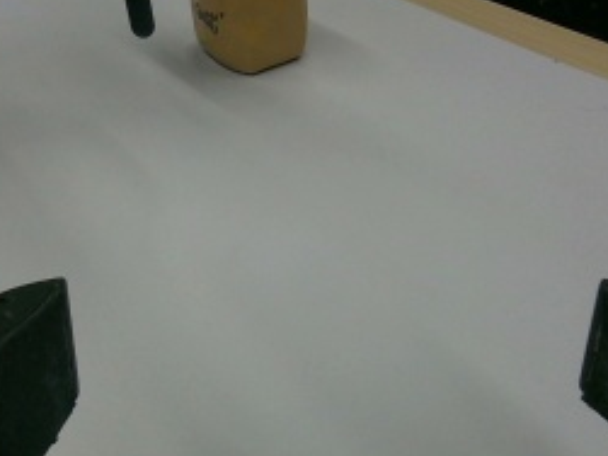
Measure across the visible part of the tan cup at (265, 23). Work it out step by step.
Actual span ≈ 7.3 cm
Edges: (194, 23), (306, 23)
Span in pixels = 306 − 194 = 112 px
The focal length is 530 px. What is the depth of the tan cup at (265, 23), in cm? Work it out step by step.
Distance from the camera = focal length × actual span / span in pixels = 530 × 7.3 / 112 = 34.5 cm
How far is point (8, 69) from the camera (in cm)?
36.8
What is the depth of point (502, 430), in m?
0.180
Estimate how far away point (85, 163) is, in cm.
29.0
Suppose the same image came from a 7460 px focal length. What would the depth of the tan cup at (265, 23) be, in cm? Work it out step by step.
Distance from the camera = focal length × actual span / span in pixels = 7460 × 7.3 / 112 = 486.2 cm
